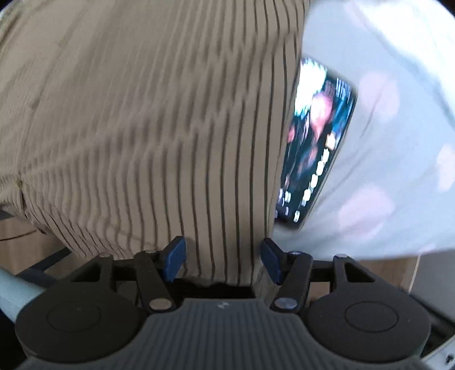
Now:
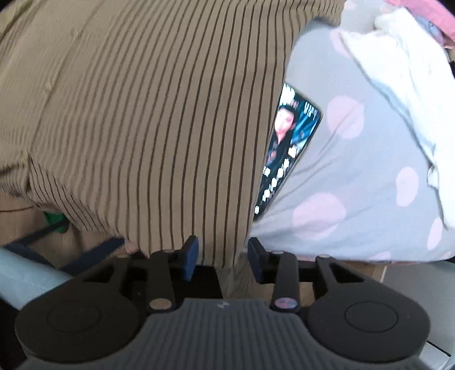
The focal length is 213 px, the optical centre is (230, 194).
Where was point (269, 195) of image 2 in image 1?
[310, 195]
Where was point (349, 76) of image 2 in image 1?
[375, 50]
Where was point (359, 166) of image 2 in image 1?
[401, 151]
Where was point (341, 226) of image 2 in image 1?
[388, 223]
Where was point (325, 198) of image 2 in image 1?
[370, 193]
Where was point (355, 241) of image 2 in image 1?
[402, 238]
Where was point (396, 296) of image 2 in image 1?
on the gripper
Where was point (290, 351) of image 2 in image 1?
on the gripper
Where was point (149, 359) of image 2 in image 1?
on the gripper
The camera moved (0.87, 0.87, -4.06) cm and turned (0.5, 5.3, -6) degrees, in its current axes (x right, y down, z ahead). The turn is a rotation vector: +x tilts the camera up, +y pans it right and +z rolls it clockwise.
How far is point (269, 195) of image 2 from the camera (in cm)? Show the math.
Same point in image 1: (310, 195)
Lens distortion: too large to triangulate
Depth: about 20.8 cm
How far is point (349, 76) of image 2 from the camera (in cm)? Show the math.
Same point in image 1: (375, 50)
Lens distortion: too large to triangulate
Depth: about 20.9 cm
